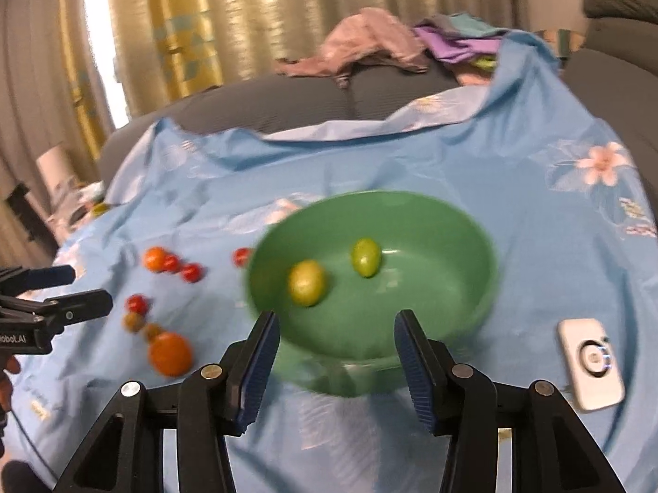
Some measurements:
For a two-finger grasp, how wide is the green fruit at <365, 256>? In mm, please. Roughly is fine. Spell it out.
Thirty-three millimetres
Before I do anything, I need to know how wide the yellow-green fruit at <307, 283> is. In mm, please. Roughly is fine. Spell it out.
Thirty-nine millimetres
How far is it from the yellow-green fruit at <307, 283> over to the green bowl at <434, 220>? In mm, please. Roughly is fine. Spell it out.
One hundred forty millimetres
